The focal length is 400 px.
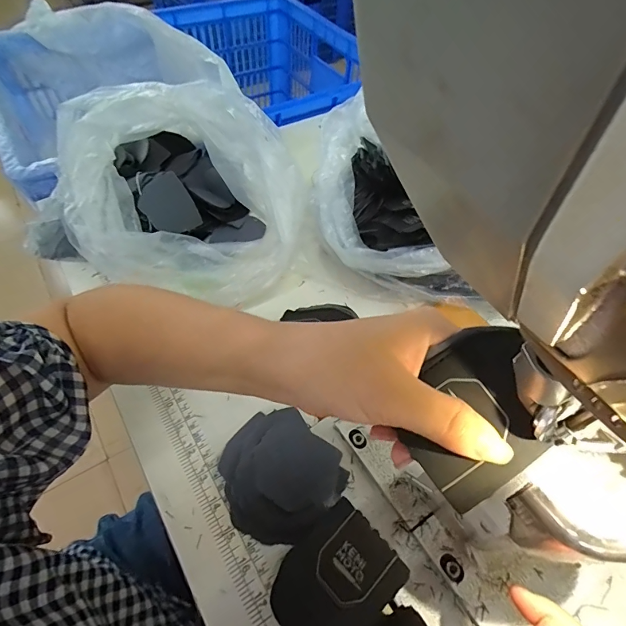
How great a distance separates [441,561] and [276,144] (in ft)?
1.29

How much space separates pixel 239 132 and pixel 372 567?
0.41m

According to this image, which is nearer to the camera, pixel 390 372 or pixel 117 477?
pixel 390 372

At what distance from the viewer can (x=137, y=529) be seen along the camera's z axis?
1.429ft

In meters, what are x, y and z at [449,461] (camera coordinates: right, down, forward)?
(0.059, 0.064, 0.173)

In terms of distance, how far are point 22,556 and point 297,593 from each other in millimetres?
159

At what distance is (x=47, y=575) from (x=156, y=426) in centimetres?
13.1

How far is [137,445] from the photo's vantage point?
34.5cm

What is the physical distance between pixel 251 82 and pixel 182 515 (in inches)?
41.60

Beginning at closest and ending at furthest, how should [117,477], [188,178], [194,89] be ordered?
[194,89]
[188,178]
[117,477]

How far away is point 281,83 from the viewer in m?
1.07

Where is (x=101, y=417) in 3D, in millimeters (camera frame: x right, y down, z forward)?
(-533, 263, 1003)

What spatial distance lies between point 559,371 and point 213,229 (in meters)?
0.44

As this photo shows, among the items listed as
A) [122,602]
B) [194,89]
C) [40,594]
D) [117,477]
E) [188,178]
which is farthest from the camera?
[117,477]

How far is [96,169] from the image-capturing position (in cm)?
39.2

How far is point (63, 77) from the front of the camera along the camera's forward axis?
0.78 meters

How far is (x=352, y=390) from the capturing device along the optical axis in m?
0.17

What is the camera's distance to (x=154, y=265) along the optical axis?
0.41m

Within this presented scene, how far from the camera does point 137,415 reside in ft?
1.18

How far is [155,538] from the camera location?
1.402 feet

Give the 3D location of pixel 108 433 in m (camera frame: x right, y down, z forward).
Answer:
(-0.523, 0.309, 1.020)

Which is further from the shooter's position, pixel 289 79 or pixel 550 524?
pixel 289 79

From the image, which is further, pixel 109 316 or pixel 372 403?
pixel 109 316
